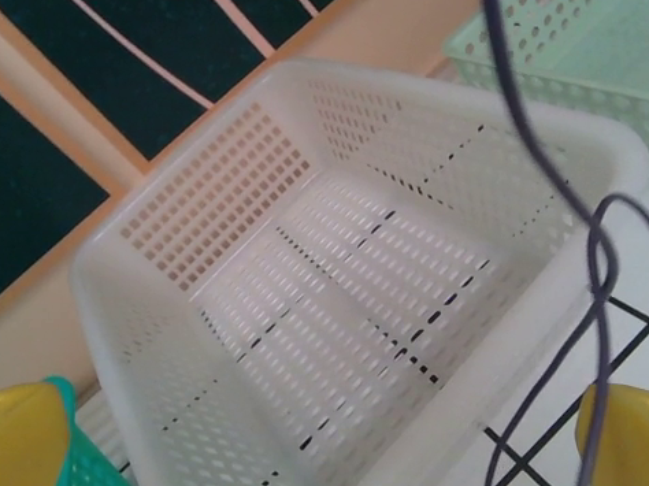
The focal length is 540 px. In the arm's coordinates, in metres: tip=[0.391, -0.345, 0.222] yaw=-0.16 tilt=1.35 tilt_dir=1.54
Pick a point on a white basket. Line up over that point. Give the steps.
White basket: at (338, 277)
Going straight down, the gripper lands: below the picture
Offset right in the picture ~ -0.093 m
Offset up in the picture ~ 0.232 m
Picture right, in the arm's axes = (cos(yaw), sin(yaw)) = (cos(-0.16), sin(-0.16)) = (0.987, -0.159)
Picture up, in the arm's axes = (-sin(yaw), cos(yaw)) = (0.159, 0.987)
Move = offset right * picture right + offset up * picture up = -0.093 * (0.987, -0.159) + 0.232 * (0.159, 0.987) = (-0.055, 0.244) m
Goal = tip + move = (0.391, -0.345) + (-0.055, 0.244) = (0.336, -0.101) m
Distance to move = sqrt((-0.055)**2 + 0.244**2) = 0.250 m
Lined up already (within 0.02 m)? 0.250 >= 0.02, so no
